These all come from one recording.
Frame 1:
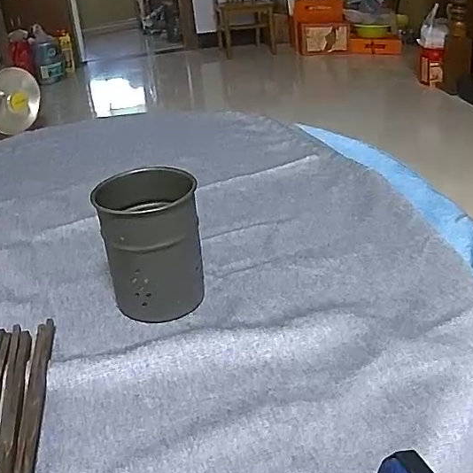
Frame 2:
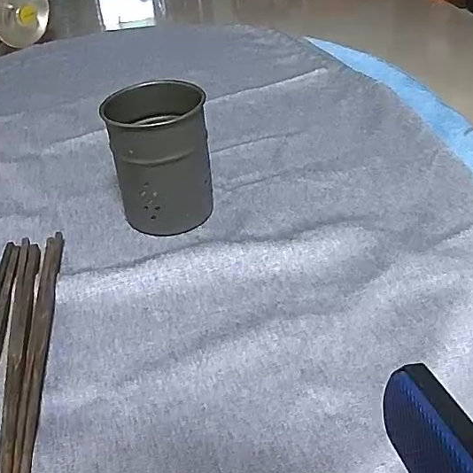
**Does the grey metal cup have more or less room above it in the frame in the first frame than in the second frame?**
More.

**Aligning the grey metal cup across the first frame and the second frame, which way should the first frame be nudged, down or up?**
Up.

